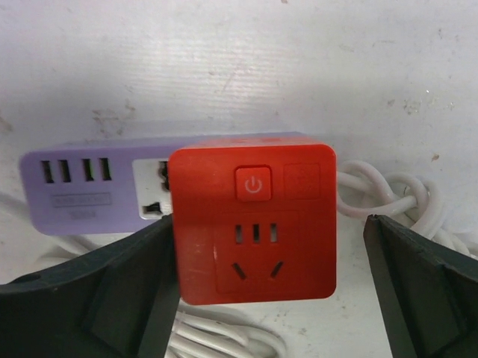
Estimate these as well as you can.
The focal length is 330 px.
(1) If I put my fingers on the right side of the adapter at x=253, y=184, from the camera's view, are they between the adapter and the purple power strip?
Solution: no
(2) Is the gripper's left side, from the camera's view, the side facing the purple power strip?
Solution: yes
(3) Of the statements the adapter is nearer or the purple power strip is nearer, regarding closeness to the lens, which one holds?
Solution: the adapter is nearer
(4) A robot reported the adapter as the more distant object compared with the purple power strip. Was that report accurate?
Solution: no
